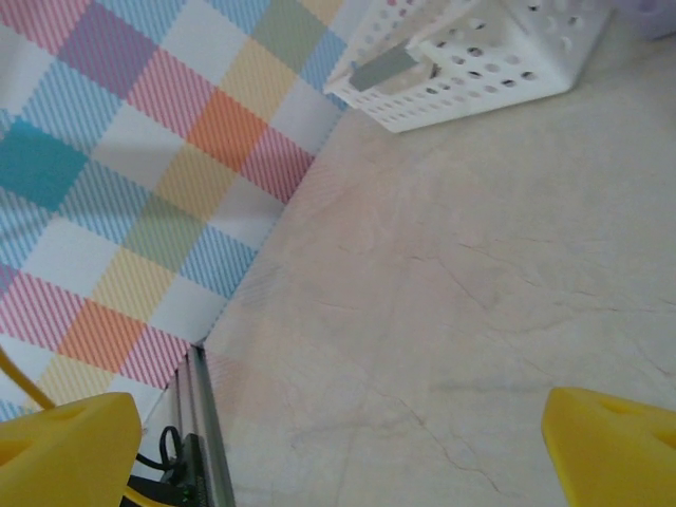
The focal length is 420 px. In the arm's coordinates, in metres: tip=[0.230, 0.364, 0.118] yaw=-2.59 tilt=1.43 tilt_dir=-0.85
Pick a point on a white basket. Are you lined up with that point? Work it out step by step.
White basket: at (489, 55)
Where the gripper would land, going straight down: below the picture
Offset right in the picture ≈ 0.077 m
Offset up in the picture ≈ 0.206 m
Picture right, in the arm's axes = (cos(yaw), sin(yaw)) = (cos(-2.59), sin(-2.59)) = (-0.852, -0.524)
Picture up, in the arm's axes = (-sin(yaw), cos(yaw)) = (0.524, -0.852)
Move = offset right × picture right + offset up × picture up = 0.077 × (-0.852, -0.524) + 0.206 × (0.524, -0.852) = (0.042, -0.216) m
New position = tip + move = (0.230, 0.364) + (0.042, -0.216) = (0.272, 0.148) m
Distance to move = √(0.042² + (-0.216)²) = 0.220 m
Lined up (within 0.02 m)? 0.220 ≥ 0.02, so no
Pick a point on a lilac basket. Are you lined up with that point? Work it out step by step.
Lilac basket: at (649, 18)
Where the gripper would land, going straight down: below the picture
Offset right in the picture ≈ 0.134 m
Offset up in the picture ≈ 0.176 m
Picture right, in the arm's axes = (cos(yaw), sin(yaw)) = (cos(-2.59), sin(-2.59)) = (-0.852, -0.524)
Picture up, in the arm's axes = (-sin(yaw), cos(yaw)) = (0.524, -0.852)
Move = offset right × picture right + offset up × picture up = 0.134 × (-0.852, -0.524) + 0.176 × (0.524, -0.852) = (-0.022, -0.220) m
New position = tip + move = (0.230, 0.364) + (-0.022, -0.220) = (0.208, 0.144) m
Distance to move = √((-0.022)² + (-0.220)²) = 0.221 m
Lined up (within 0.02 m)? 0.221 ≥ 0.02, so no
